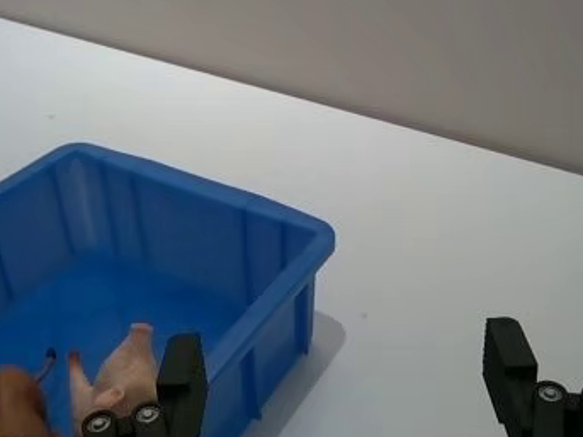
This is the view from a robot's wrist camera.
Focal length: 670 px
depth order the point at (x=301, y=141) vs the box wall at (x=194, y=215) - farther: point at (x=301, y=141)
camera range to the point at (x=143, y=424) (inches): 6
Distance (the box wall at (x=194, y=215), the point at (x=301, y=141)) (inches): 7
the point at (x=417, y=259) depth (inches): 17
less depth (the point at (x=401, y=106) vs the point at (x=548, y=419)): point at (x=548, y=419)
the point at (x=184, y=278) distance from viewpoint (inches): 16
